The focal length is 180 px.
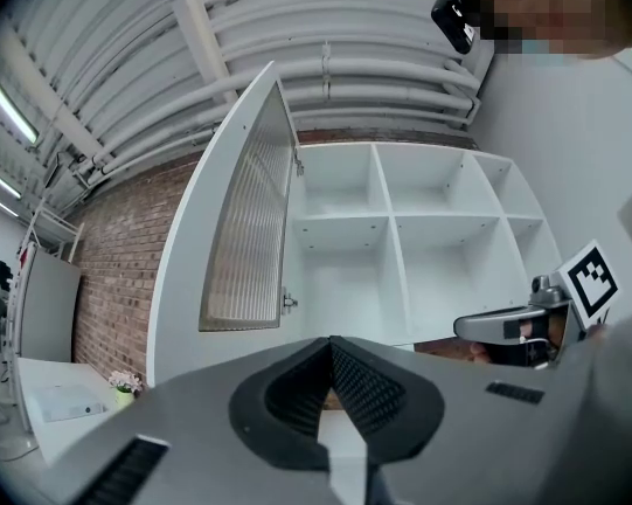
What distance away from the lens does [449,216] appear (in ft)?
1.378

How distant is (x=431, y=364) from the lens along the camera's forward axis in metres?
0.063

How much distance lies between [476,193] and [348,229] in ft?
1.702

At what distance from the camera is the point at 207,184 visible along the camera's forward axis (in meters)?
0.164

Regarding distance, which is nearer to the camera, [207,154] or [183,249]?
[183,249]

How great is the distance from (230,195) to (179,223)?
9.0 cm

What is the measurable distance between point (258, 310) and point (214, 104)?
1.612 m

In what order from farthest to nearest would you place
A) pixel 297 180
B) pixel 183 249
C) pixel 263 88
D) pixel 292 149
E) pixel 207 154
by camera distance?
pixel 297 180
pixel 292 149
pixel 263 88
pixel 207 154
pixel 183 249

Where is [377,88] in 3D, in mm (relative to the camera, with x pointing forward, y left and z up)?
(756, -352, 956)

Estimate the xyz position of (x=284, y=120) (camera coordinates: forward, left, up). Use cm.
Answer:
(41.1, 9.0, 36.0)

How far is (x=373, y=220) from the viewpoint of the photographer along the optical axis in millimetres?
457

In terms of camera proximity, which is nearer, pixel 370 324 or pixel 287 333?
pixel 287 333

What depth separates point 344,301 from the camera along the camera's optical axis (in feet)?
1.980

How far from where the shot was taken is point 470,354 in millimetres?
522

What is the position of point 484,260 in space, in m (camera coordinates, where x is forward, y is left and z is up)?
(0.479, -0.596, -0.034)

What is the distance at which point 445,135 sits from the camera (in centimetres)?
98.4

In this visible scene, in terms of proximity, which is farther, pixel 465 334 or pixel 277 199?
pixel 277 199

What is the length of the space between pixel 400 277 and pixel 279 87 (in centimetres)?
58.6

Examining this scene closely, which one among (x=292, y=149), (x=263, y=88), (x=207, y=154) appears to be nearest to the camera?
(x=207, y=154)

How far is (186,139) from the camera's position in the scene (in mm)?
1022

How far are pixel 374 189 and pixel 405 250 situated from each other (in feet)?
0.875

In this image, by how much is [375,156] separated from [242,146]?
458mm

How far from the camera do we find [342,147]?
573mm
